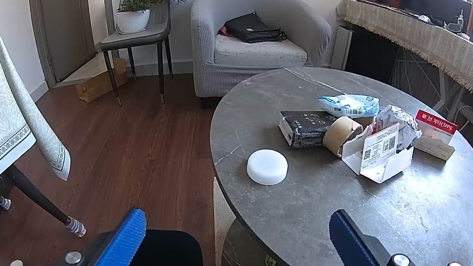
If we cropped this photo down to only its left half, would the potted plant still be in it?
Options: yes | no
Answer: yes
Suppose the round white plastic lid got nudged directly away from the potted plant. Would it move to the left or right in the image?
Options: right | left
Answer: right
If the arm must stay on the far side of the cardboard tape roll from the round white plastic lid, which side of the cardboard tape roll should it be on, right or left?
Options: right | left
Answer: right
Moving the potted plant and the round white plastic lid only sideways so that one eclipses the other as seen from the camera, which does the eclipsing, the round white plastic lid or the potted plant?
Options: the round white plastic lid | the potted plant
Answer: the round white plastic lid
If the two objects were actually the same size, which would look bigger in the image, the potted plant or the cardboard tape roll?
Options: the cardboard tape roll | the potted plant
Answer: the cardboard tape roll
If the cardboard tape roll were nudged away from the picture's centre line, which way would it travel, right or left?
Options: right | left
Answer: right
